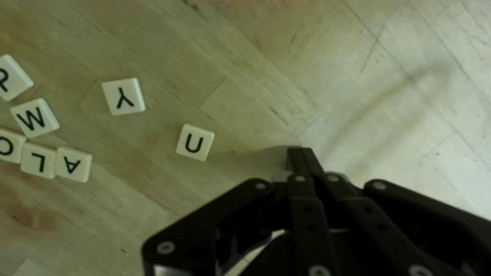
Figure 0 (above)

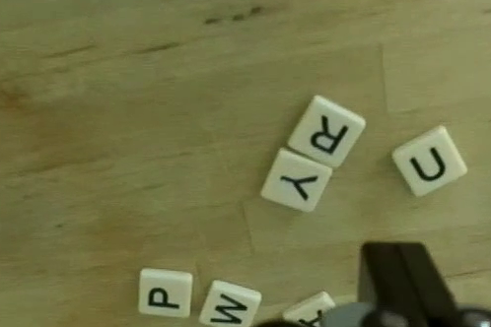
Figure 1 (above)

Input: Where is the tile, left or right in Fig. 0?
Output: Left.
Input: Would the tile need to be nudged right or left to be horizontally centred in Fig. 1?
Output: Left.
